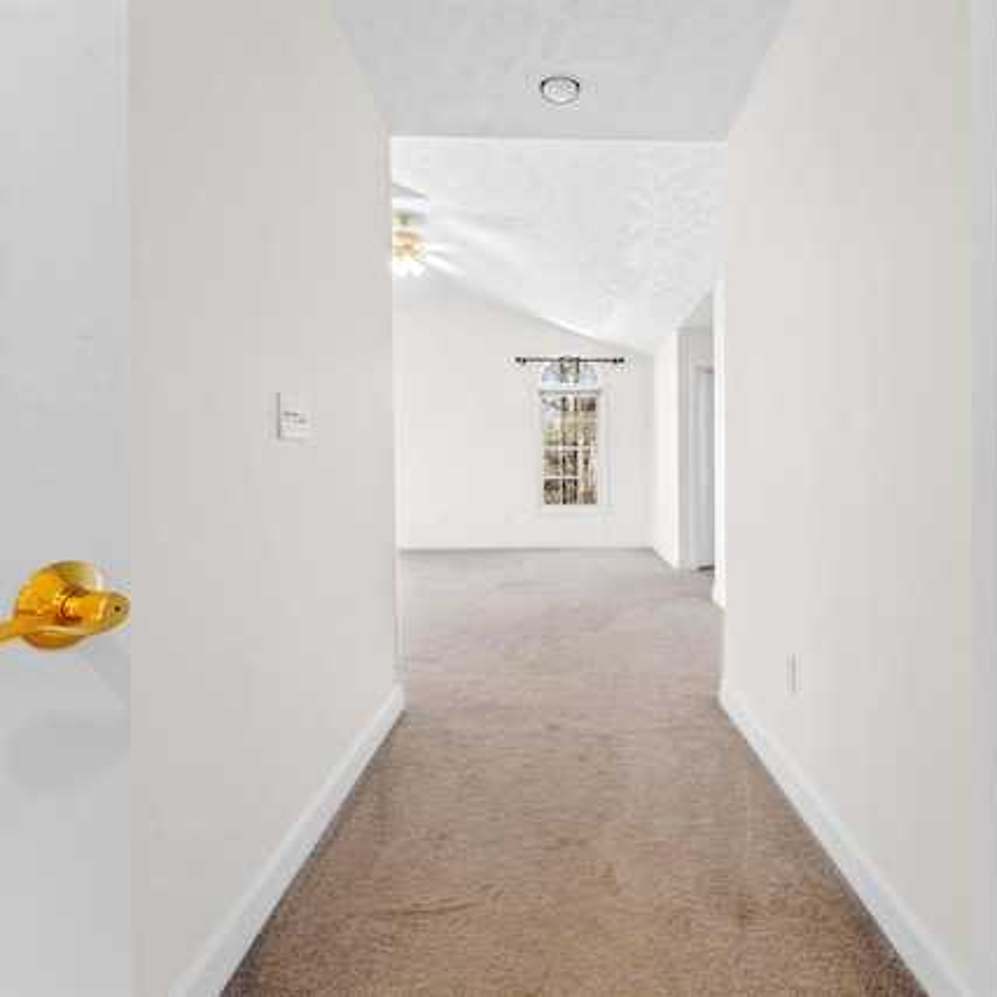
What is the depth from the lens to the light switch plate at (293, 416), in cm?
173.3
